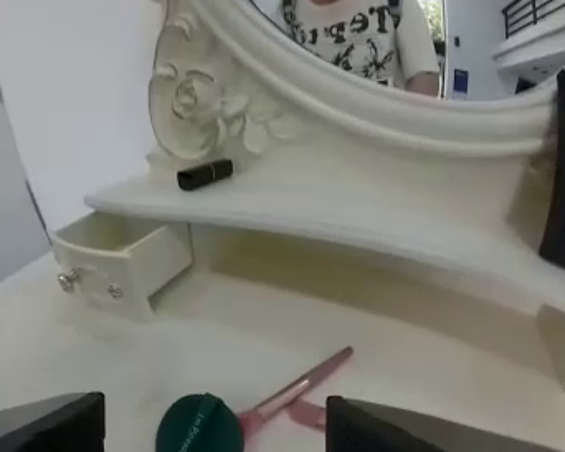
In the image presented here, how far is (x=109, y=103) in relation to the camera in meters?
0.421

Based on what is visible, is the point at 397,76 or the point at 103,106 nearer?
the point at 397,76

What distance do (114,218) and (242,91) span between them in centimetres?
23.4

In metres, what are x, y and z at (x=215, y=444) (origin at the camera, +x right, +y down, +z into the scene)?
(-0.031, 0.126, 0.107)

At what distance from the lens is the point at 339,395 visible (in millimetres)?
162

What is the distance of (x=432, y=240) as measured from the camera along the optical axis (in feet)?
0.576

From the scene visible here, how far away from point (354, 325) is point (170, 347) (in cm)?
17.0

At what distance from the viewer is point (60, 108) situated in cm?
47.7

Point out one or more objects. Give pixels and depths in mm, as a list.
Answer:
- slim pink makeup pencil (301, 381): 168 mm
- small round dark green compact (200, 442): 104 mm

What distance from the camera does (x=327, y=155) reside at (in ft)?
0.960

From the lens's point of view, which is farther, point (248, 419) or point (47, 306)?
point (47, 306)

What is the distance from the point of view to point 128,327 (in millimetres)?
197

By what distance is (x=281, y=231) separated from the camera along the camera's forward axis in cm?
19.8

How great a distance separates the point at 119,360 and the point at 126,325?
0.042m

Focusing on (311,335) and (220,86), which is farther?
(220,86)

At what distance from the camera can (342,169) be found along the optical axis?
0.293 meters

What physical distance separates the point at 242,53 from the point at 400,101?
0.166m

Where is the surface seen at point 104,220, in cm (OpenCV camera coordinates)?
(-23.5, -1.6, 28.3)
